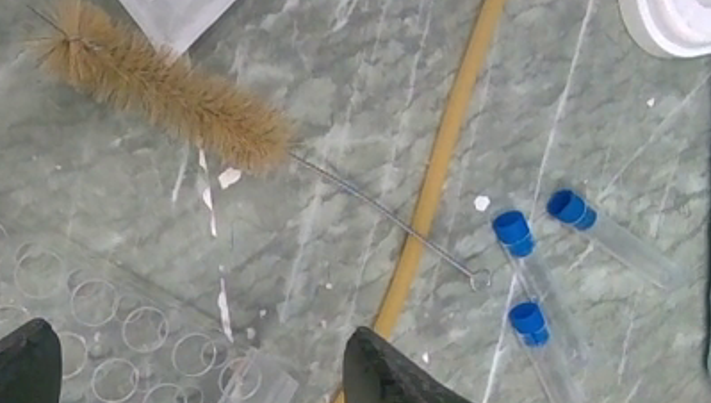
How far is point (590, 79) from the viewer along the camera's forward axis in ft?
1.150

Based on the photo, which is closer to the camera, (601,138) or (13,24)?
(13,24)

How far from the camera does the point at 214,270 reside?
0.277m

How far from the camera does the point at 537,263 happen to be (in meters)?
0.349

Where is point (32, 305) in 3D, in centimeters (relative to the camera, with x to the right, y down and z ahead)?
(-10.9, 3.5, 24.6)

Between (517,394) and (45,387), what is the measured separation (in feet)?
0.880

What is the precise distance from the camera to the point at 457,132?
319 mm

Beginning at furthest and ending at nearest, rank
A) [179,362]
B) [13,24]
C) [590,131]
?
1. [590,131]
2. [179,362]
3. [13,24]

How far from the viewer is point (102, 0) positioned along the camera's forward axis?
0.804ft

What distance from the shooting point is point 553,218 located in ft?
1.156

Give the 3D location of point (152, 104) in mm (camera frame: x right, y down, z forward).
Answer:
(-70, -33, 258)

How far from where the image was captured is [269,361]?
11.56 inches

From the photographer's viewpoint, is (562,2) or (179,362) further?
(562,2)

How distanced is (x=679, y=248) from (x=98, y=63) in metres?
0.287

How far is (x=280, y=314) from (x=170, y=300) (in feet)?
0.147

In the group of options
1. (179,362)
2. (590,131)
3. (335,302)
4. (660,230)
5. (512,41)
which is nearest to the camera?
(179,362)

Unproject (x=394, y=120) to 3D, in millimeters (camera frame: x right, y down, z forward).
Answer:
(14, -31, 306)

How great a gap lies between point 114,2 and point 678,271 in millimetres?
291

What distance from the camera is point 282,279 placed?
291 mm

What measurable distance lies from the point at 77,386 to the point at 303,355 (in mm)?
89

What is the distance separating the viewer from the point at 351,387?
138 mm

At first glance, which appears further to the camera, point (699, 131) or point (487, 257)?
point (699, 131)

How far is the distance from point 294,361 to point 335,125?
92 mm
